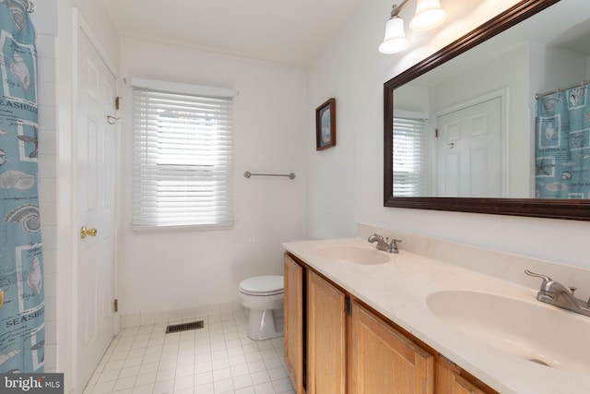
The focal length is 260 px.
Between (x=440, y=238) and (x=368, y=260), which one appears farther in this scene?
(x=368, y=260)

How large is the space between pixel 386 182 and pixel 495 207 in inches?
24.3

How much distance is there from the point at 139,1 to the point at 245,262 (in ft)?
7.24

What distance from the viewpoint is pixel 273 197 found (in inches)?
102

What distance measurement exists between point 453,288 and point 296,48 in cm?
229

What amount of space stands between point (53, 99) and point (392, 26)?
1613 mm

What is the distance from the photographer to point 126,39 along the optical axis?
84.3 inches

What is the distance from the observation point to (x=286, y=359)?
1595 mm

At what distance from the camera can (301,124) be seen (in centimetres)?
268

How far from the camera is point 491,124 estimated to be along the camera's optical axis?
99 centimetres

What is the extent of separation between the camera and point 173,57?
226 cm

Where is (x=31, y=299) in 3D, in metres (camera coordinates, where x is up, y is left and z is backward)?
(-0.39, 0.99, -0.96)

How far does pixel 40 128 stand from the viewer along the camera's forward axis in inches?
44.6

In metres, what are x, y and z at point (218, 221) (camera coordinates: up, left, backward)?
(-0.23, 0.71, -2.39)

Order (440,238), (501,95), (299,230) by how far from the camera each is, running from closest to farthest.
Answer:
(501,95)
(440,238)
(299,230)

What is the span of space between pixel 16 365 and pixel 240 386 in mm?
1053

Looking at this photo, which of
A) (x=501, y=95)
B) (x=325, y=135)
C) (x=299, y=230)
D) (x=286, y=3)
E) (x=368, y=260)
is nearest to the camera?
(x=501, y=95)

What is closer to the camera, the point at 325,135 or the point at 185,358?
the point at 185,358

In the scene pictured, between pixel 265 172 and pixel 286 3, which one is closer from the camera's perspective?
pixel 286 3

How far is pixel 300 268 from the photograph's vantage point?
1341 millimetres

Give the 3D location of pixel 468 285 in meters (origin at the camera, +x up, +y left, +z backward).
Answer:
(-0.31, -0.61, -0.89)

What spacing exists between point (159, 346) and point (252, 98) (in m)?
2.26

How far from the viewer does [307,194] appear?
104 inches
